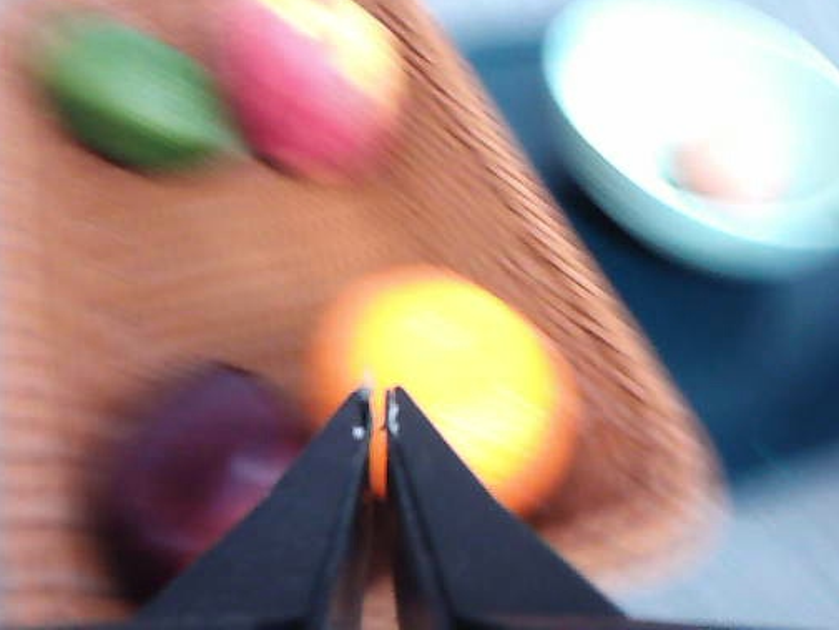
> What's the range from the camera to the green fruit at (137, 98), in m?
0.311 m or so.
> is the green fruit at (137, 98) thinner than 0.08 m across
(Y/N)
Y.
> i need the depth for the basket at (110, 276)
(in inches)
Looks like 11.5 in.
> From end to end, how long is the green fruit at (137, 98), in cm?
Maybe 9.6 cm.
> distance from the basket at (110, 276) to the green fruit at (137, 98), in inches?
Approximately 2.9 in.
